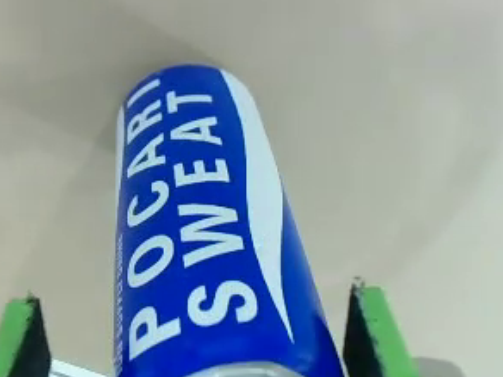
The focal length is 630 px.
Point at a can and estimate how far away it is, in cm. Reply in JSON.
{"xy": [204, 248], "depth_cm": 12.5}
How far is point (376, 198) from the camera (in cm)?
25.0
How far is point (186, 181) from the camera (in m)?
0.142
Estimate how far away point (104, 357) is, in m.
0.288
